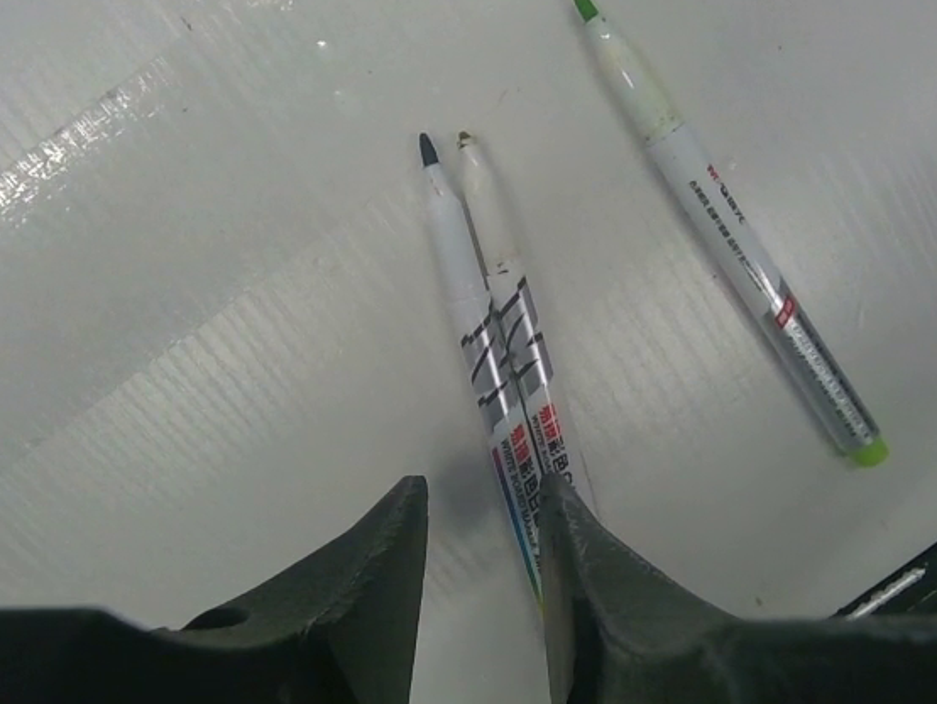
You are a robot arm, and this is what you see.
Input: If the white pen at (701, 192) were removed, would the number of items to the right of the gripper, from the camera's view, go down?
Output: Yes
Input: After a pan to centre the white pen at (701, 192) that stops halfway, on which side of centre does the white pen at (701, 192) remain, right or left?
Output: Right
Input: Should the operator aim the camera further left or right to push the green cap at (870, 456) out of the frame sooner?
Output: Left
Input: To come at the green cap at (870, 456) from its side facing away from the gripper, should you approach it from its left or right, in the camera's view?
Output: Right
